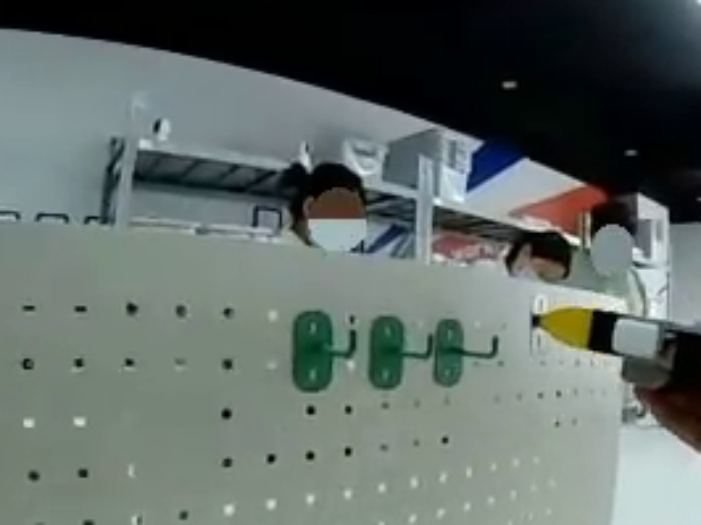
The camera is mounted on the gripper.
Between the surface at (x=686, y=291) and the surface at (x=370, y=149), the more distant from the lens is the surface at (x=686, y=291).
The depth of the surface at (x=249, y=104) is 3.0 metres.
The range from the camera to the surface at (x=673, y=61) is 2.9 metres.
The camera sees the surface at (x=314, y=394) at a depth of 0.3 metres.
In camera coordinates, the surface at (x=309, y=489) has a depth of 0.3 metres.
